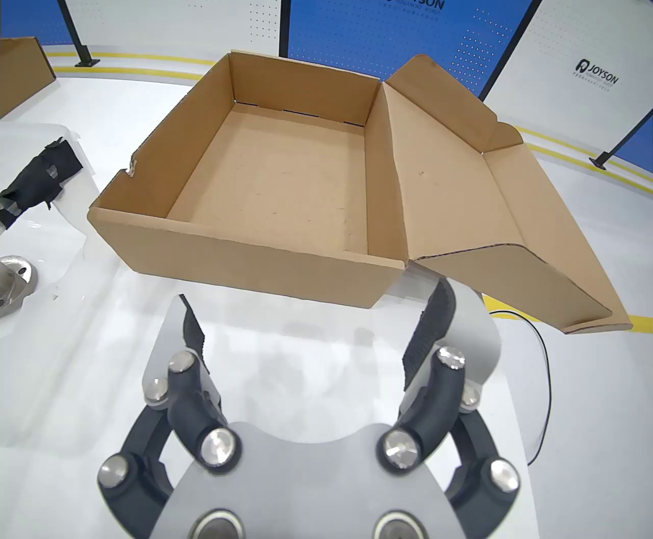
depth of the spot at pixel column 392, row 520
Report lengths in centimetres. 4.6 centimetres
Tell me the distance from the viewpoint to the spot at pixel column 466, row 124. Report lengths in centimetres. 35.3 centimetres
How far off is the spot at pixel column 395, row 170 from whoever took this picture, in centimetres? 21.8 centimetres
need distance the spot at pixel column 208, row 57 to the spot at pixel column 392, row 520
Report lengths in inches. 87.0 inches
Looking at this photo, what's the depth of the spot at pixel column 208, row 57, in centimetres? 152.2 centimetres
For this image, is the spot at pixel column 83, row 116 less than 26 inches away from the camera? yes
